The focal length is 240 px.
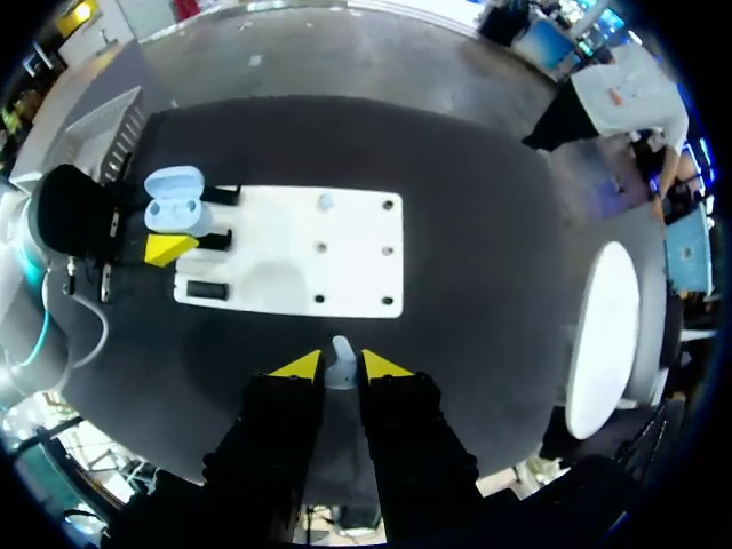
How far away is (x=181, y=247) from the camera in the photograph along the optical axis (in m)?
0.144

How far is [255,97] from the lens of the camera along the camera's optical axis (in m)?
0.312

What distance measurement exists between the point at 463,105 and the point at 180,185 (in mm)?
1721

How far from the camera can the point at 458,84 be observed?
49.01 inches

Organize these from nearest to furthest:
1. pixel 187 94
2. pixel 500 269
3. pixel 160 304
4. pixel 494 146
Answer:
pixel 160 304 → pixel 500 269 → pixel 494 146 → pixel 187 94

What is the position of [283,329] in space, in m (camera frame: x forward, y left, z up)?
(0.274, 0.081, -0.075)

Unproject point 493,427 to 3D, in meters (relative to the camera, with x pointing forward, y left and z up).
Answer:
(0.278, -0.230, -0.261)

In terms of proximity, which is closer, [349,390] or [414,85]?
[349,390]

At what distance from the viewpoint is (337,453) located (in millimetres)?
259

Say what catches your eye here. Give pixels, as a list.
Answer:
- earbud (341, 357)

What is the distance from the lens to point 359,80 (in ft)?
3.875

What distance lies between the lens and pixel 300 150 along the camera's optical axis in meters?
0.306

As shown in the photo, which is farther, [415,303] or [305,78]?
[305,78]

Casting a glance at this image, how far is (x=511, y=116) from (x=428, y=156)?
1.710m

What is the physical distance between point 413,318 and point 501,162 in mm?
311

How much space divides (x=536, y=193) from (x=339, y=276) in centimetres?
39.0

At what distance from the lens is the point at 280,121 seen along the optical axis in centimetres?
30.9

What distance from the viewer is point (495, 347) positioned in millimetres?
296
